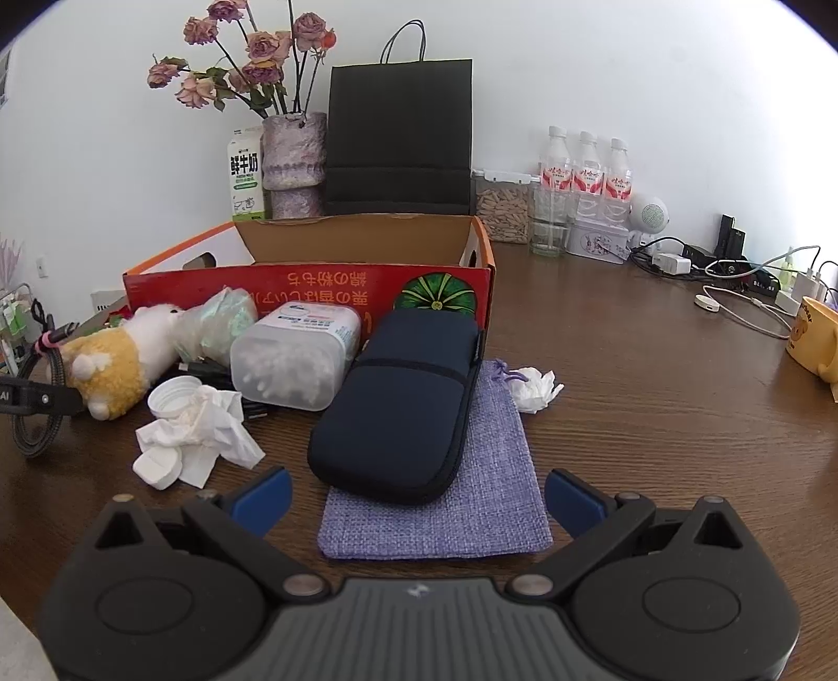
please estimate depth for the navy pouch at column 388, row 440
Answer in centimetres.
17.4 cm.
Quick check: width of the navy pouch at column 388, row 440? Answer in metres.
0.065 m.
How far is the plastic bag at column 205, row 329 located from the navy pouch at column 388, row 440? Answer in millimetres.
155 mm.
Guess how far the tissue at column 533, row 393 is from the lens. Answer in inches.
8.8 in.
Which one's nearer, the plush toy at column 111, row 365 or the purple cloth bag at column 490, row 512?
The purple cloth bag.
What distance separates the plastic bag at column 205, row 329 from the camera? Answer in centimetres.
23.2 cm.
